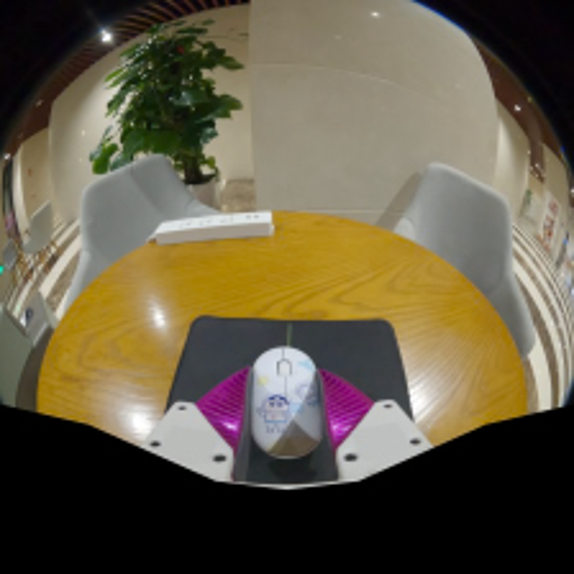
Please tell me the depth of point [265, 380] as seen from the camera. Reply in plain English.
It's about 12.9 centimetres away.
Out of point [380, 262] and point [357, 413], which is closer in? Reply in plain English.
I'd say point [357, 413].
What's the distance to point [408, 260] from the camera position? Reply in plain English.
35.9 centimetres.
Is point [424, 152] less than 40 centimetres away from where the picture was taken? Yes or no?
No.
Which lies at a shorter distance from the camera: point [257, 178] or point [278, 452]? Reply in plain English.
Point [278, 452] is nearer.
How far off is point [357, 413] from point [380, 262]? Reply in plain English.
My estimate is 30.4 centimetres.
